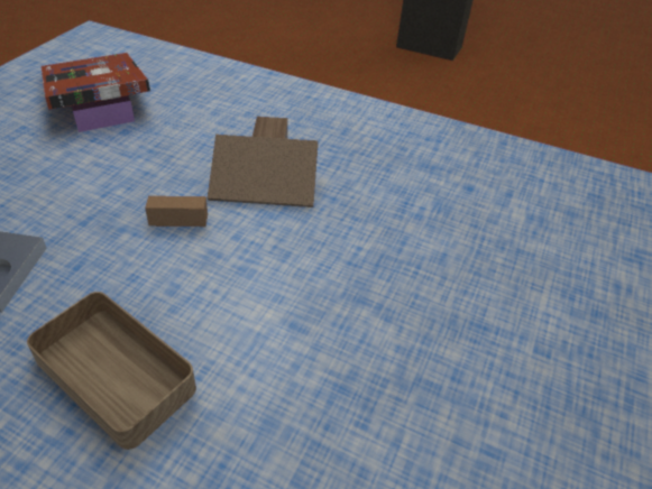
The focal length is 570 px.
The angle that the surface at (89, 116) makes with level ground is 90 degrees.
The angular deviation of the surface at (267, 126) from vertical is 90 degrees.
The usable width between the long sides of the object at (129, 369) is 7.3 centimetres.
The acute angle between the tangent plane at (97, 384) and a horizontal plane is 0 degrees.
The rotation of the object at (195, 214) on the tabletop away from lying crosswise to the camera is 3 degrees.
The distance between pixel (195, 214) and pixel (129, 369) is 18.7 centimetres.
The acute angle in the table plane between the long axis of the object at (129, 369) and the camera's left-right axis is 37 degrees.
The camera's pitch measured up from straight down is 46 degrees.
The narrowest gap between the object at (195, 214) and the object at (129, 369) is 12.0 centimetres.
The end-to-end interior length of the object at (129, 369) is 13.0 centimetres.
